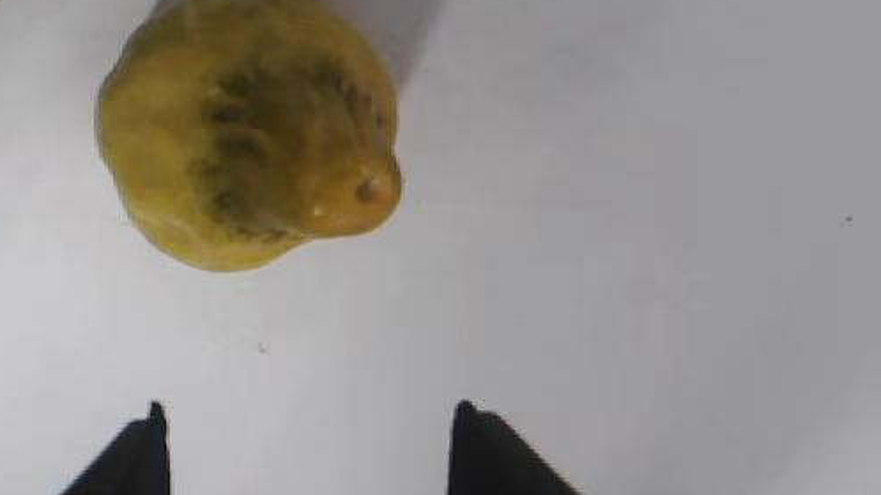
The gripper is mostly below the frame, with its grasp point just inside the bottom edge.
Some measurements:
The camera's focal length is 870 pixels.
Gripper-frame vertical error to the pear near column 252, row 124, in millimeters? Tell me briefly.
It's 28 millimeters up.
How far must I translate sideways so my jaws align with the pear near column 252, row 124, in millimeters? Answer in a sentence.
Measured sideways from the fingers, the position of the pear near column 252, row 124 is 11 millimeters to the left.
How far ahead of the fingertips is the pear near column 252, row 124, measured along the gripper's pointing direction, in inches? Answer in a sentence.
Depth-wise, along the approach, the pear near column 252, row 124 lies in front of the fingers by 4 inches.
